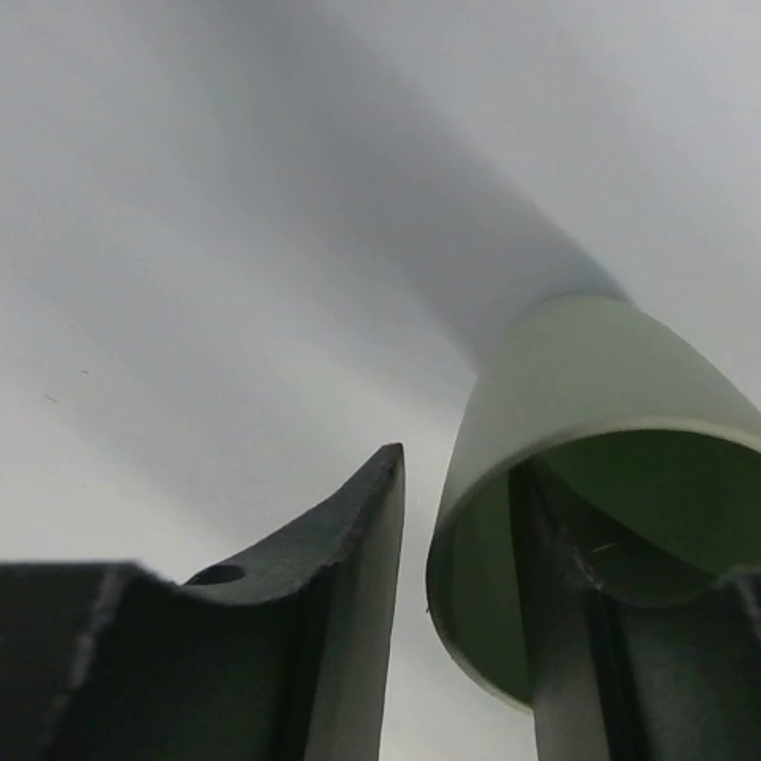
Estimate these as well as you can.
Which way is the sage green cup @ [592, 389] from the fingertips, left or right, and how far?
0.024 meters right
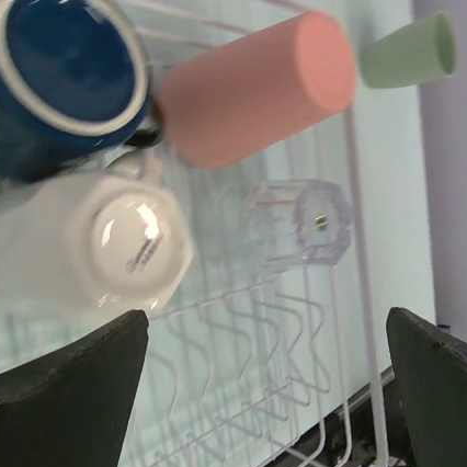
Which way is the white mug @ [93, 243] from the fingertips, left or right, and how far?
0.070 meters left
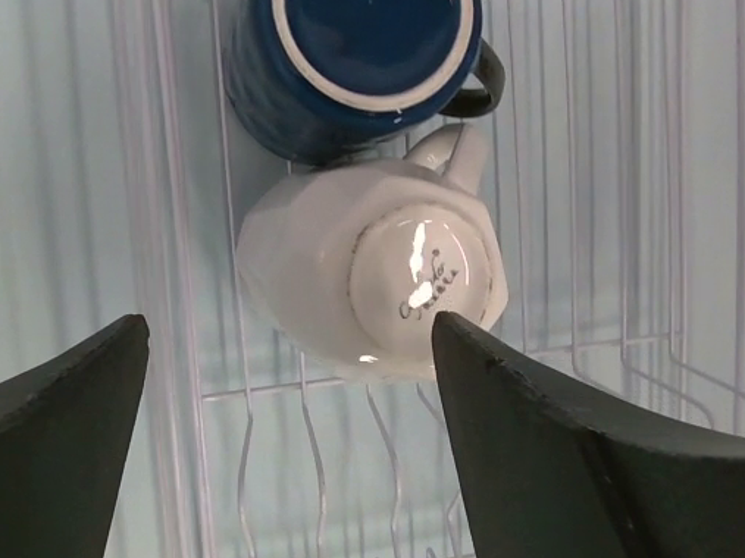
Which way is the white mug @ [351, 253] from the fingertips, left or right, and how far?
0.018 meters right
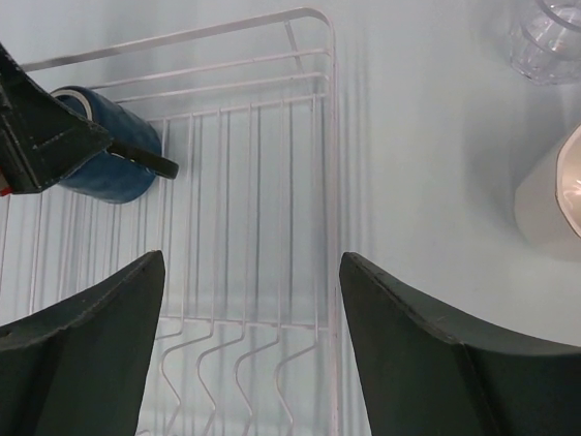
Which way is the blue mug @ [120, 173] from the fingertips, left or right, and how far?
0.113 meters left
